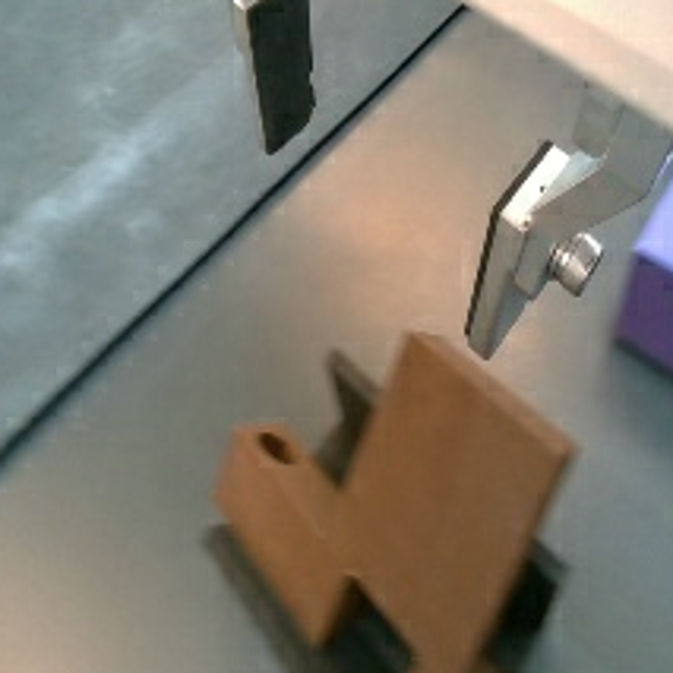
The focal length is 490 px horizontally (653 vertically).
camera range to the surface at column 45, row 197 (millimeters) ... 312
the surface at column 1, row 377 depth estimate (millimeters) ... 297
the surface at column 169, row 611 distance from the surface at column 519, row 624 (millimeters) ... 161
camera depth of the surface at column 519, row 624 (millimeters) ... 208
